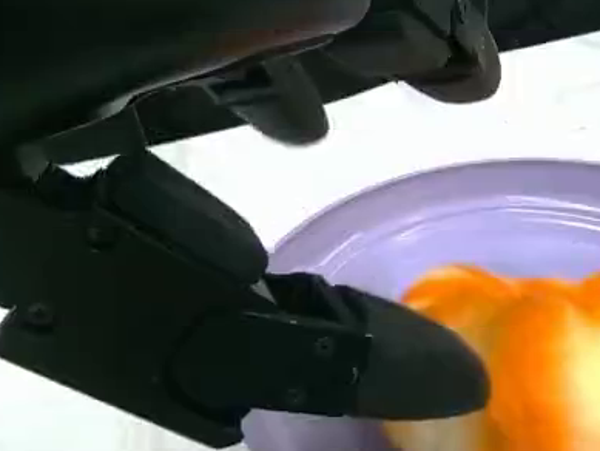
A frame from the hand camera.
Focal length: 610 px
Say the depth of the surface at (505, 74). Answer in a sentence.
Its depth is about 49.9 cm.
What's the depth to the plate at (542, 226)? Tell me briefly. If something is missing from the image, reply 'can't see it'.
Maybe 27.5 cm.
